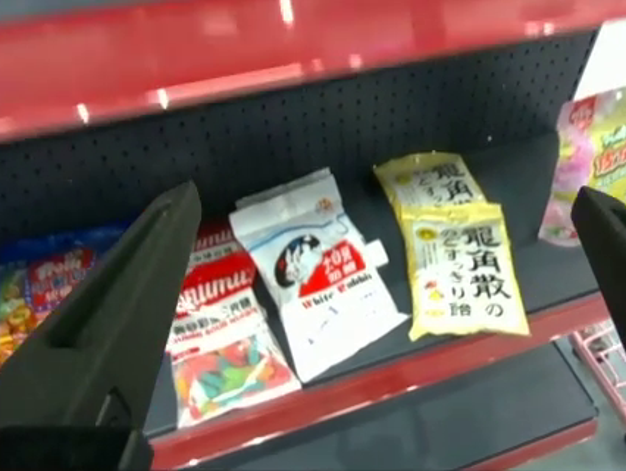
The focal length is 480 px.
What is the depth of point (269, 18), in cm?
19.9
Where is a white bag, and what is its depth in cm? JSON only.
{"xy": [318, 274], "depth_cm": 54.2}
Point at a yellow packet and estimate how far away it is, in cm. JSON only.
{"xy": [463, 268], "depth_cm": 56.3}
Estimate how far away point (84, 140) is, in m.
0.532
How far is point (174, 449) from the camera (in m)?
0.472
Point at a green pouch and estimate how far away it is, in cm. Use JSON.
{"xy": [619, 149], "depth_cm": 53.6}
